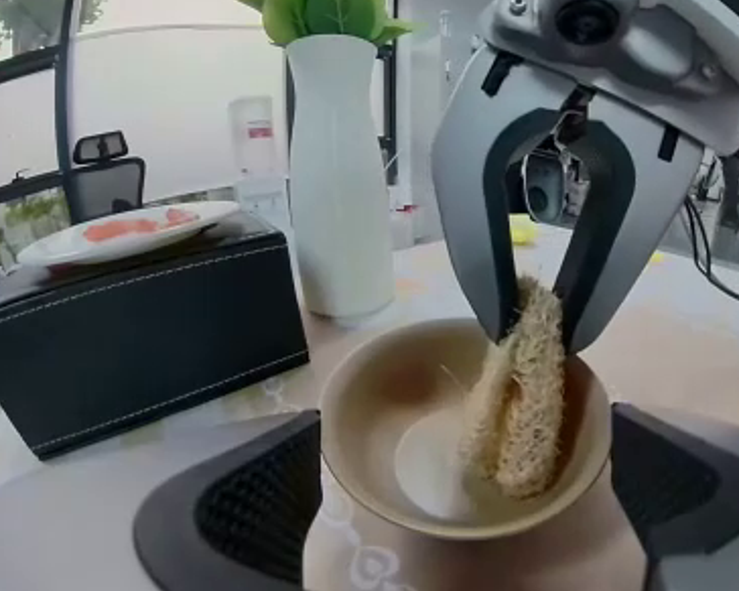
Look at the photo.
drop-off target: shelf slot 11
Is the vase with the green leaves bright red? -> No, it's white.
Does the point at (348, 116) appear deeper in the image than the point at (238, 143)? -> no
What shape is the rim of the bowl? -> The bowl's rim is round.
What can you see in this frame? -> A gripper holding a fibrous beige loofah-like piece over a bowl, plus a vase with leaves, a black box, a plate with something reddish on it, and an office chair behind.
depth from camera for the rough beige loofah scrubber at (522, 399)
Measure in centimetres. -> 11.0 cm
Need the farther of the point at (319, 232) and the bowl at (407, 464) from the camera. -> the point at (319, 232)
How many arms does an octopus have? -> An octopus has eight arms.
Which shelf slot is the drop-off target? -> The drop-off target is shelf slot 11.
